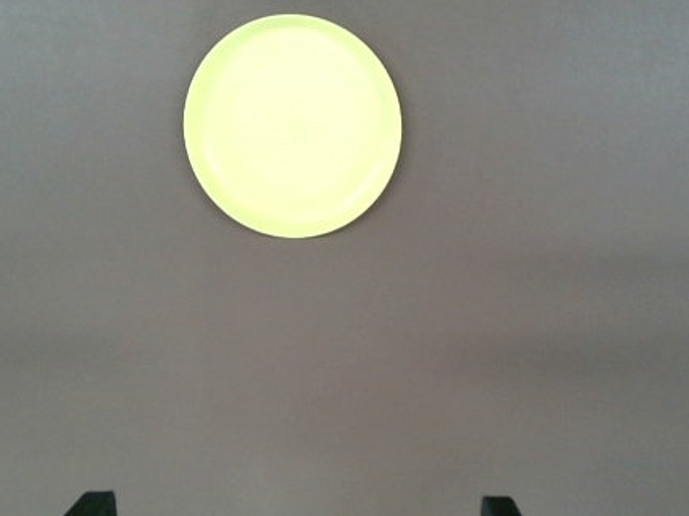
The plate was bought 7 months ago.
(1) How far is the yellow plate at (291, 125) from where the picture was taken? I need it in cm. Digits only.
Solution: 54.6
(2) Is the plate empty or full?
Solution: The plate is empty.
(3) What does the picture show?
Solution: A round yellow-green plate lies on a plain grey-brown surface, with two dark gripper tips at the bottom edge.
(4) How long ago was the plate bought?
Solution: The plate was bought 7 months ago.
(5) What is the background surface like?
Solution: It is a plain, smooth grey-brown surface.
